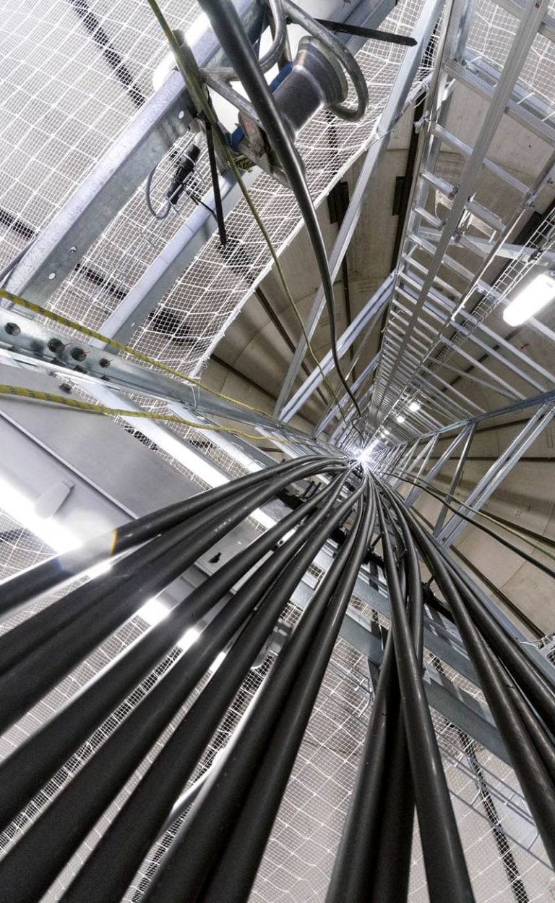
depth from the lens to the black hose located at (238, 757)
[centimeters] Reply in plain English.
I'd say 373 cm.
